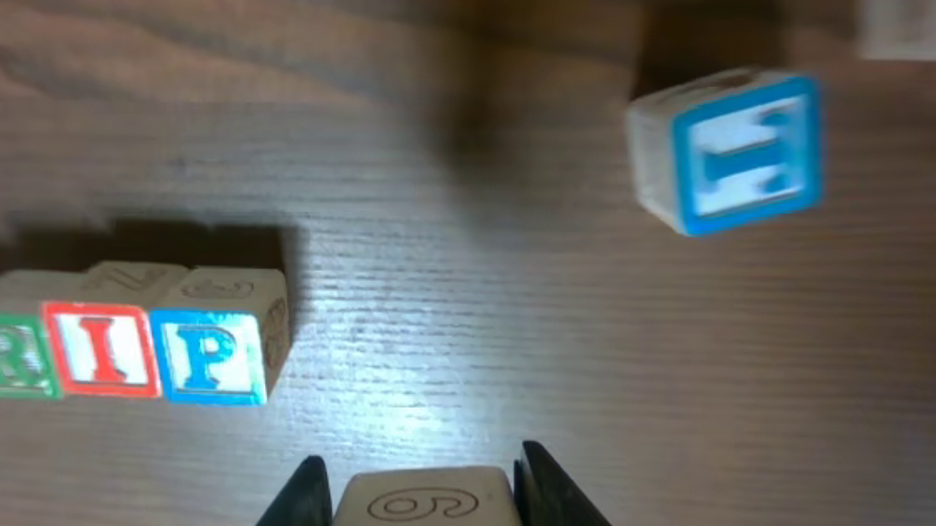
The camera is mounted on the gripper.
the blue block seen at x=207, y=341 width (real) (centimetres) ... 2.9
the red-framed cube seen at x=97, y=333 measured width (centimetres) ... 2.9
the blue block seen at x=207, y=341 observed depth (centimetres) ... 14.6
